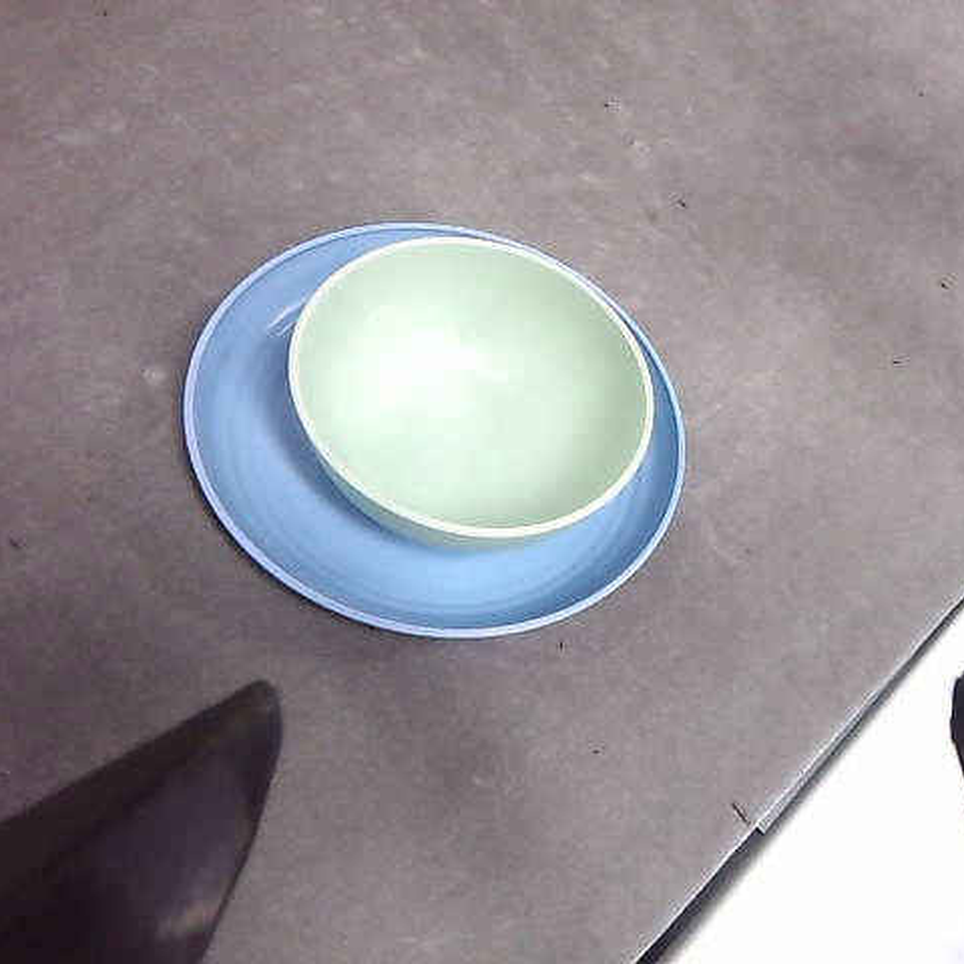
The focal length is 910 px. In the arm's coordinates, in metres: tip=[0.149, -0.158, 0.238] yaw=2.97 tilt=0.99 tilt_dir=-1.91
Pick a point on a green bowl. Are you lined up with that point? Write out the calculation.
Green bowl: at (466, 384)
Spot straight below the gripper: (458, 949)
Offset right in the picture ≈ -0.021 m
Offset up in the picture ≈ 0.221 m
Picture right, in the arm's axes = (cos(yaw), sin(yaw)) = (cos(2.97), sin(2.97)) = (-0.985, 0.171)
Picture up, in the arm's axes = (-sin(yaw), cos(yaw)) = (-0.171, -0.985)
Move = offset right × picture right + offset up × picture up = -0.021 × (-0.985, 0.171) + 0.221 × (-0.171, -0.985) = (-0.017, -0.221) m
New position = tip + move = (0.149, -0.158) + (-0.017, -0.221) = (0.132, -0.379) m
Distance to move = √((-0.017)² + (-0.221)²) = 0.222 m
Lined up (within 0.02 m)? 0.222 ≥ 0.02, so no
